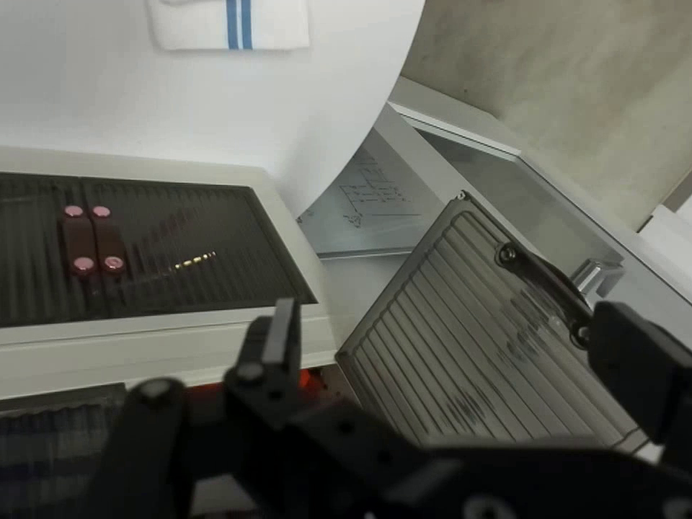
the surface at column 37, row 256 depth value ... 44.4 centimetres
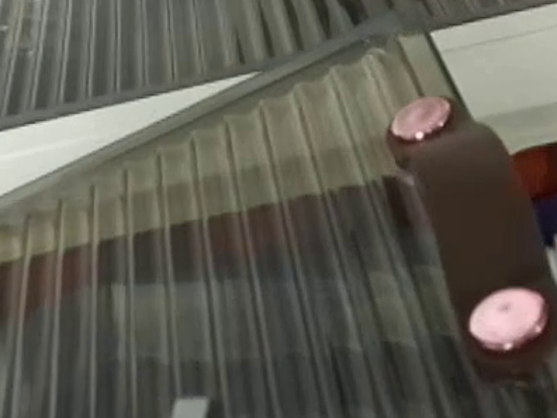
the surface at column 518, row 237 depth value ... 21.5 centimetres
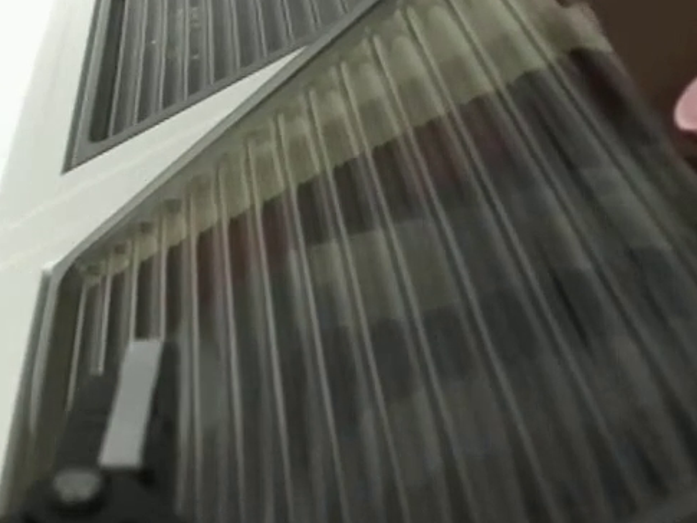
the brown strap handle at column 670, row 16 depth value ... 18.6 centimetres
